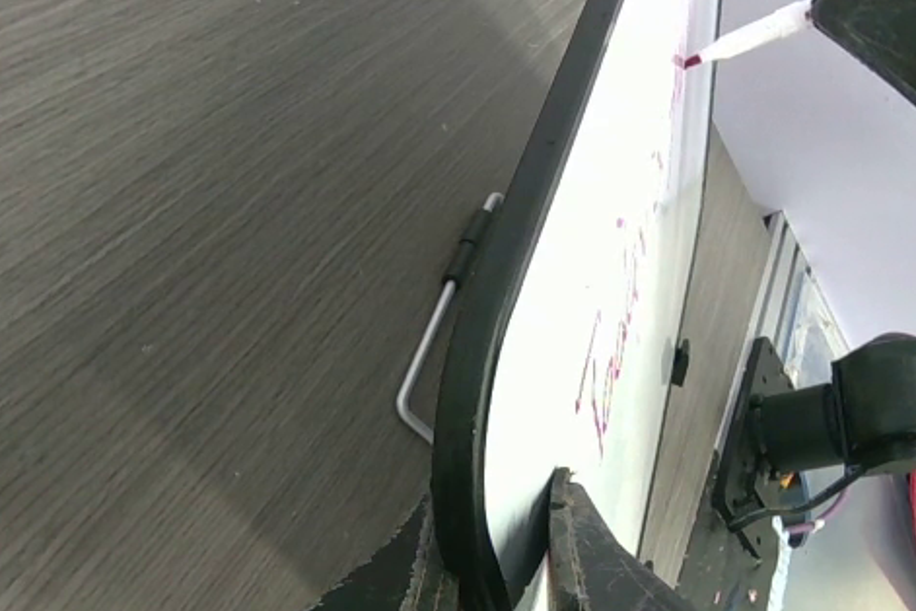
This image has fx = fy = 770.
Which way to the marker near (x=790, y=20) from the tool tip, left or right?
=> right
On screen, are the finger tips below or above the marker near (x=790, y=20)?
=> below
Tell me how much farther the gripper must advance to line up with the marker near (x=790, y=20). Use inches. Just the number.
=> 7.6
